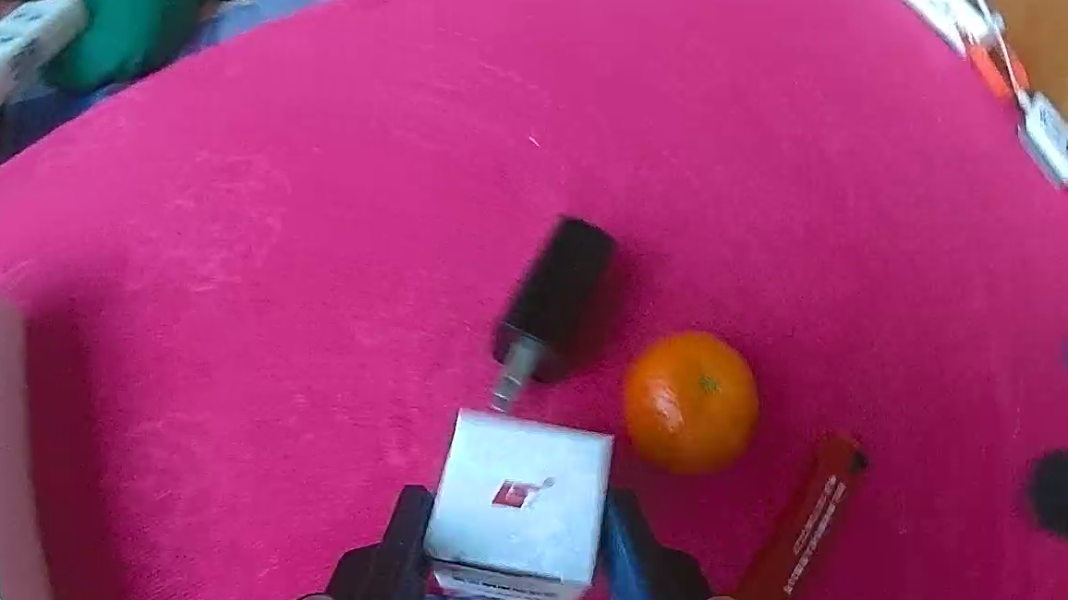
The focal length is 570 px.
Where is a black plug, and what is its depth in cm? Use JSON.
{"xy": [559, 301], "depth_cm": 15.3}
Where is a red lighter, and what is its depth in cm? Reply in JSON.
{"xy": [805, 528], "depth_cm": 15.5}
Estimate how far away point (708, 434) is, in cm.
14.7
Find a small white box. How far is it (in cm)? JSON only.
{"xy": [522, 510], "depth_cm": 10.1}
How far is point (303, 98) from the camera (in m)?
0.20
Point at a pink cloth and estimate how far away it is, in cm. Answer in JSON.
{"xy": [615, 90], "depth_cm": 21.7}
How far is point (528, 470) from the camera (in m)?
0.10
